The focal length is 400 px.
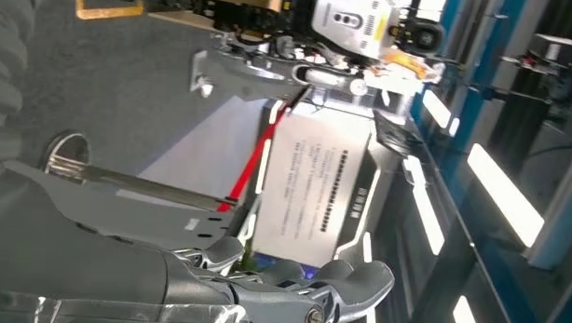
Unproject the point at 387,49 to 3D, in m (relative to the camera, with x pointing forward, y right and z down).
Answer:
(1.931, 0.486, -0.536)

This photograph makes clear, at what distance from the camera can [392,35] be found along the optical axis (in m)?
1.927

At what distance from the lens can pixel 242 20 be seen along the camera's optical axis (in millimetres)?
2088

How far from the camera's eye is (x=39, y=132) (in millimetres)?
1894

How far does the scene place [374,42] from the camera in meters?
1.886

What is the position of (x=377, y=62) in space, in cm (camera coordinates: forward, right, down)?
(196.6, 44.9, -48.2)

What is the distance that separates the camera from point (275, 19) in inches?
79.21

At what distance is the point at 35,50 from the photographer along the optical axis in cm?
173.5

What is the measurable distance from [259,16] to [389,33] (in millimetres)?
651

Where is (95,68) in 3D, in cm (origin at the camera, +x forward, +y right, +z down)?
(219.2, -103.4, -50.6)

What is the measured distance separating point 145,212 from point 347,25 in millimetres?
1223

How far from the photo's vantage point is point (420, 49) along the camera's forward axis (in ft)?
6.546

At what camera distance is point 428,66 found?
6.345 feet

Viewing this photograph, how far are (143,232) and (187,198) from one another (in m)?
0.663

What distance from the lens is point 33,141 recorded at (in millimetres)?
1872
